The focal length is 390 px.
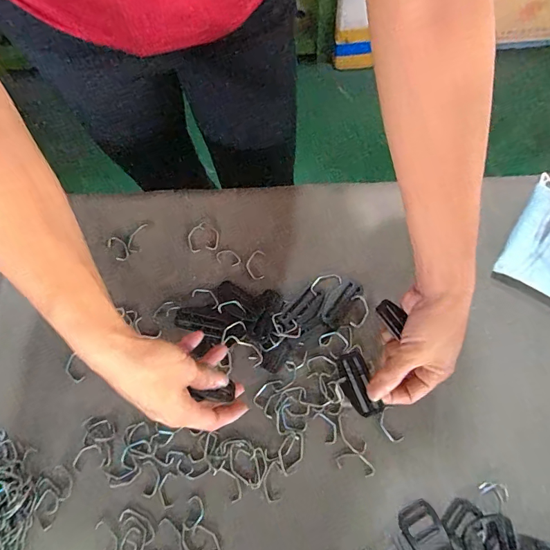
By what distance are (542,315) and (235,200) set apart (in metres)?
0.37

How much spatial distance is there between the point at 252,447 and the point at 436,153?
1.033 ft

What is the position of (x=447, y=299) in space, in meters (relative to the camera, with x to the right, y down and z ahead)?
(0.142, 0.020, 0.320)

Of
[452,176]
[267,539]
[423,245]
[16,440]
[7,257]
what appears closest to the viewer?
[7,257]

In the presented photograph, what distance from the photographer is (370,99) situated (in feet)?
4.20

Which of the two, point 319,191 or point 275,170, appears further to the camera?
point 275,170

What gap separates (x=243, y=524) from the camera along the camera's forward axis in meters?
0.37

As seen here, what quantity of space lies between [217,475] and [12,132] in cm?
34.0

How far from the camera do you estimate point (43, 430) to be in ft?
1.33

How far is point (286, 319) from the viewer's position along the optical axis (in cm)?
42.5

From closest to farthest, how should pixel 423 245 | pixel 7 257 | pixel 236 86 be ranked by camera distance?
pixel 7 257 → pixel 423 245 → pixel 236 86

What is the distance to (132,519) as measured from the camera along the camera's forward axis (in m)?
0.38

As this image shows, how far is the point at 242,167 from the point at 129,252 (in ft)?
0.66

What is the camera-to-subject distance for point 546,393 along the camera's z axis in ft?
1.31

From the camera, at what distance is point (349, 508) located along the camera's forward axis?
0.37 m

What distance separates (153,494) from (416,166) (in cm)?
38.7

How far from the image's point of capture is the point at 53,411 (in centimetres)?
41.2

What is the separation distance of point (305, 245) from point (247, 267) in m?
0.07

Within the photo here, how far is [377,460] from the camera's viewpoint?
1.263 ft

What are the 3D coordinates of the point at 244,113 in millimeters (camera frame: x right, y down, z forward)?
(-39, -210, 516)

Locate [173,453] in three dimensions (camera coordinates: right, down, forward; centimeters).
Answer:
(-10.3, 18.2, 39.6)

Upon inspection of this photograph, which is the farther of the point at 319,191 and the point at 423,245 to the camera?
the point at 319,191

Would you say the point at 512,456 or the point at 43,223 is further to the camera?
the point at 512,456
